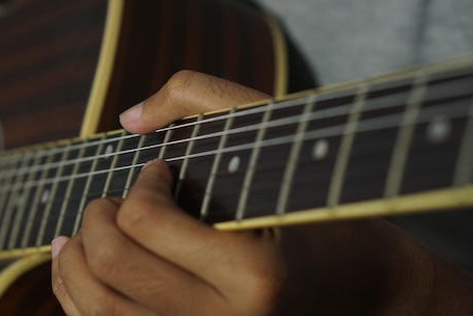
Q: How far is the fret wire located at <405, 138> to point <127, 247>? Report lengths in m.
A: 0.100
Q: camera to the fret wire located at <405, 138> distance pls
Report lengths in m.
A: 0.330
Q: point <176, 12> vs point <127, 247>, which is further away
A: point <176, 12>
Q: Estimate the distance between the camera and point <155, 236>. Report lengths in m.
A: 0.360
Q: What's the camera's distance to point <98, 286>? Report lengths in m.
A: 0.379
